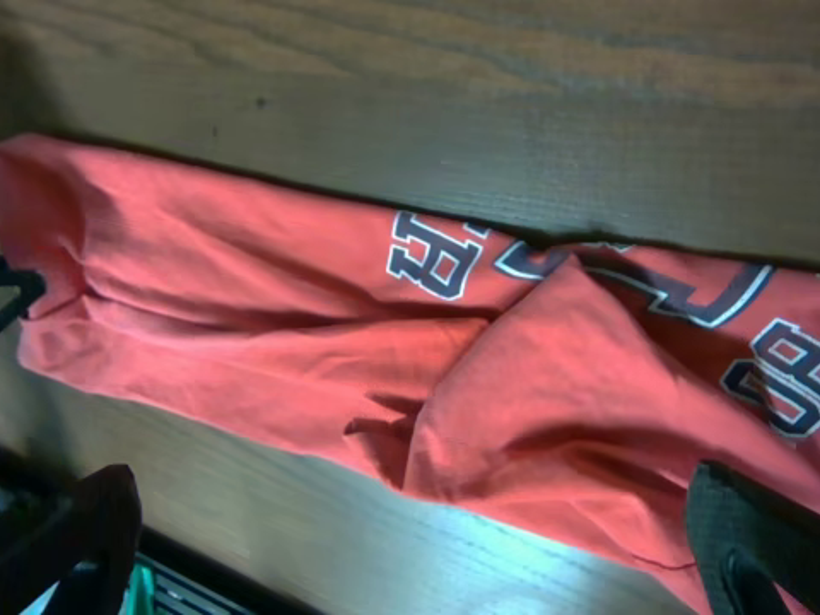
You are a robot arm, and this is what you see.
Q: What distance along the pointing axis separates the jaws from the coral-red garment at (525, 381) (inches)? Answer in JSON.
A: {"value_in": 5.8}
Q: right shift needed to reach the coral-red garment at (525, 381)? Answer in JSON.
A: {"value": true}
